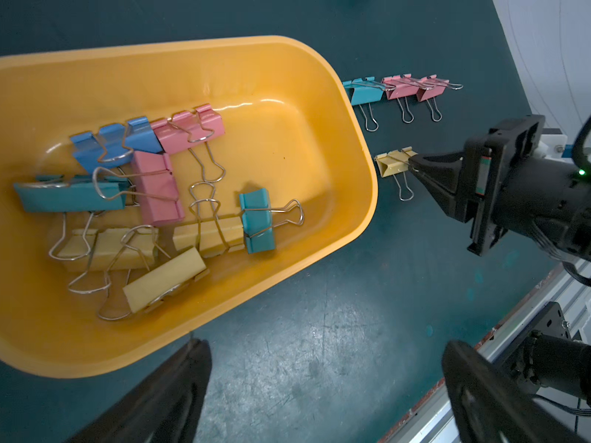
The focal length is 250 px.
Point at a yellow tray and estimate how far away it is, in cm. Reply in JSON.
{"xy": [292, 148], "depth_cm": 25.0}
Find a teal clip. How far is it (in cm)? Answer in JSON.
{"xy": [48, 194], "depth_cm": 15.5}
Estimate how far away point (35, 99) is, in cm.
14.4
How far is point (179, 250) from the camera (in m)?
0.18
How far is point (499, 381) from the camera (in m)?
0.07
